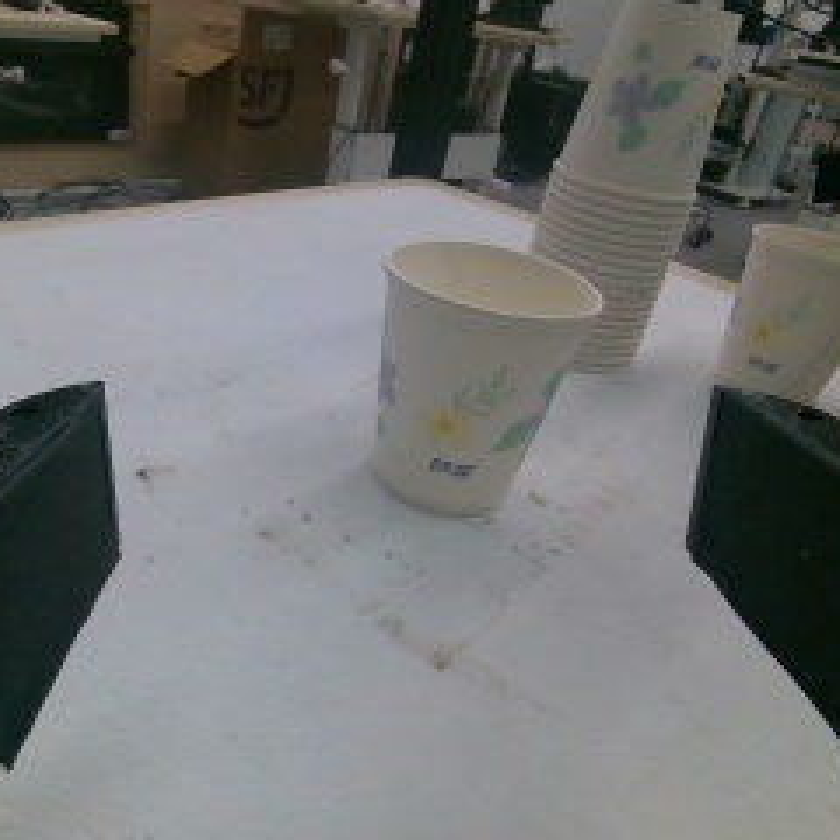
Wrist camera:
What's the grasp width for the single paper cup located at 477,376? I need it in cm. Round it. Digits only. 6
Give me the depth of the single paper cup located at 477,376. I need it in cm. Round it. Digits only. 24
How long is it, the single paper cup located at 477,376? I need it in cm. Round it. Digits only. 10
